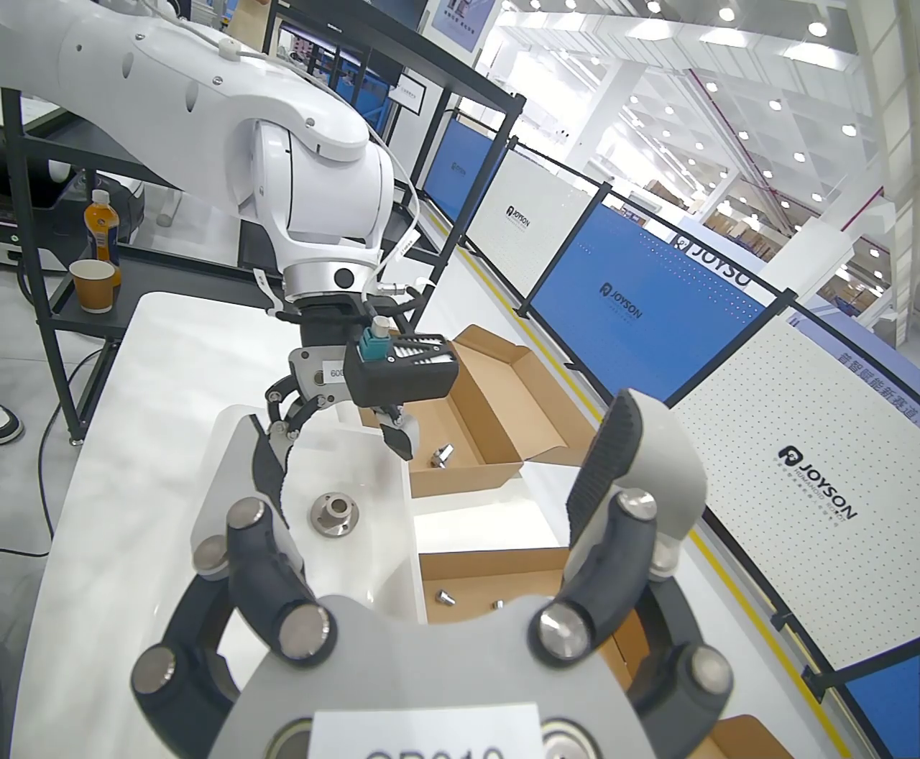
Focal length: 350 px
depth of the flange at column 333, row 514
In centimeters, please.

approximately 38.0 cm

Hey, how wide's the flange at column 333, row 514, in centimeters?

approximately 5.3 cm

